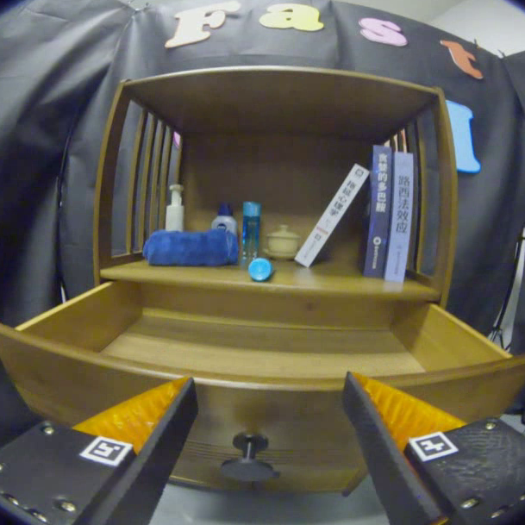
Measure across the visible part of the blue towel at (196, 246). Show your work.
Actual size ≈ 16.7 cm
Endpoints: (143, 246), (238, 246)
Apparent size = 238 − 143 = 95 px
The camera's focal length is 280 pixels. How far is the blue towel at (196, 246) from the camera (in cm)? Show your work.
Depth = focal length × actual size ÷ apparent size = 280 × 16.7 ÷ 95 = 49.2 cm
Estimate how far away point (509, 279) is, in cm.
74.6
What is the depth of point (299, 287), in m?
0.370
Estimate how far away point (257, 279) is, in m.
0.385
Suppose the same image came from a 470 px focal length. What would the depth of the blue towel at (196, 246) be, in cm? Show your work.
Depth = focal length × actual size ÷ apparent size = 470 × 16.7 ÷ 95 = 82.6 cm
